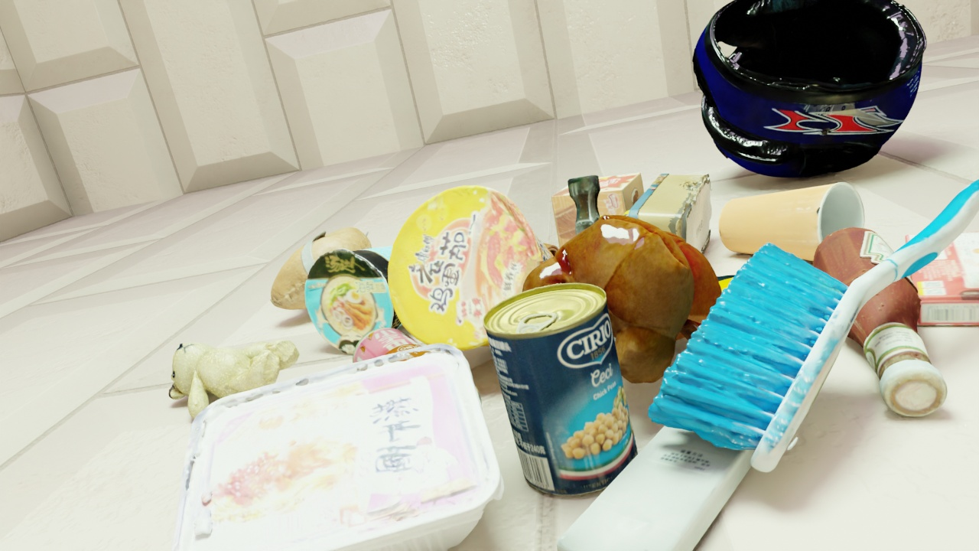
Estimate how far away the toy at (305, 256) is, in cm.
93.0
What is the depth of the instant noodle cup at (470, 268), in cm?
61.8
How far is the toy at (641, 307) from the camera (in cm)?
53.8
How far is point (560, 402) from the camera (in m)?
0.396
